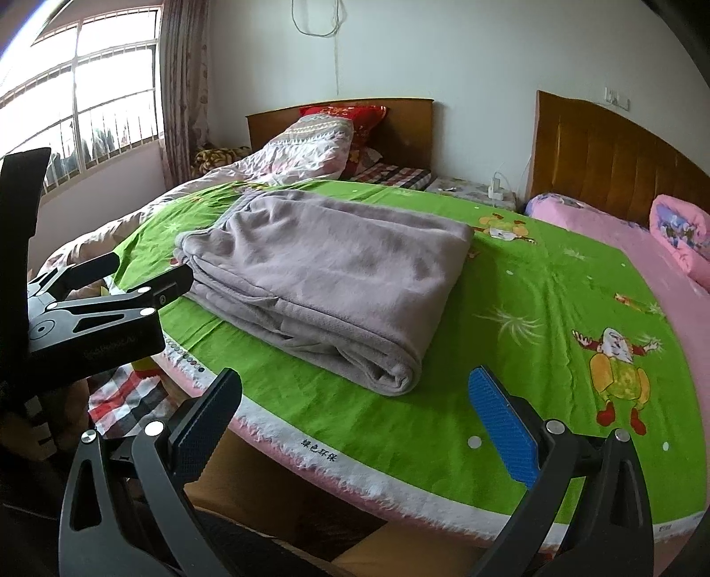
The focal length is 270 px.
### What's the depth of the spot at column 386, row 356 in this frame? Use centimeters.
~17.1cm.

### What's the depth of the spot at column 373, row 227 in this frame? Use centimeters.
~28.6cm.

### What's the depth of the spot at column 180, row 239 in this frame? Use centimeters.
~29.8cm.

